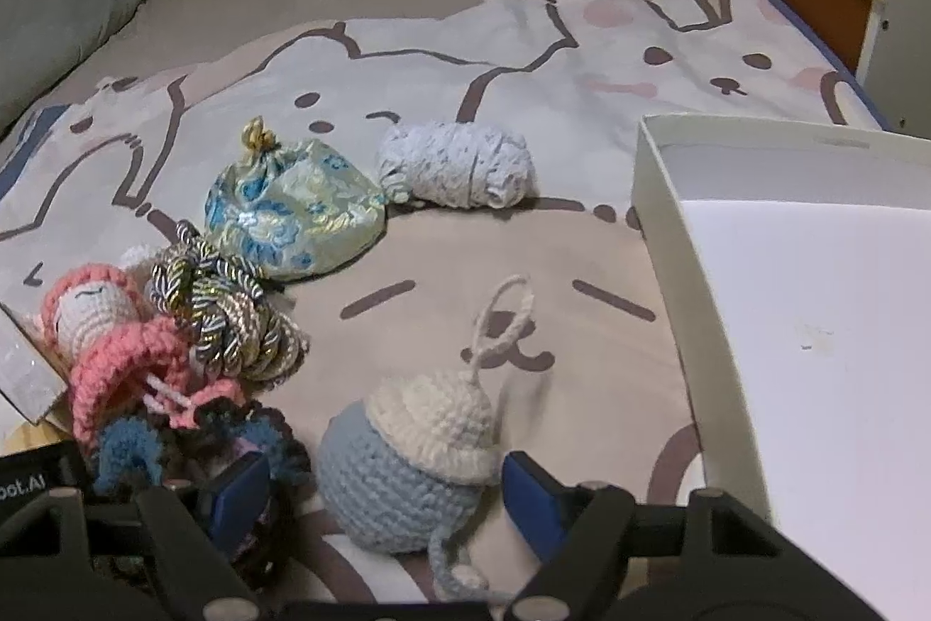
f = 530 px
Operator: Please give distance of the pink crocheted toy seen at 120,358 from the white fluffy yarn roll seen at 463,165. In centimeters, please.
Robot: 17.2 cm.
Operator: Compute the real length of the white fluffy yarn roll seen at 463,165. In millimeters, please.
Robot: 76 mm.
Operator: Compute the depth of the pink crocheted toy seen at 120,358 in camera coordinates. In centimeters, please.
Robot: 19.1 cm.
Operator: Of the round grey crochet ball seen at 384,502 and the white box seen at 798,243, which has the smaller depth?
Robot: The round grey crochet ball.
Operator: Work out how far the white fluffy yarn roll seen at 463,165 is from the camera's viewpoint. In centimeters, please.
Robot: 23.5 cm.
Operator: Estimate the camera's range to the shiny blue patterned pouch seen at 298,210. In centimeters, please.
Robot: 24.1 cm.
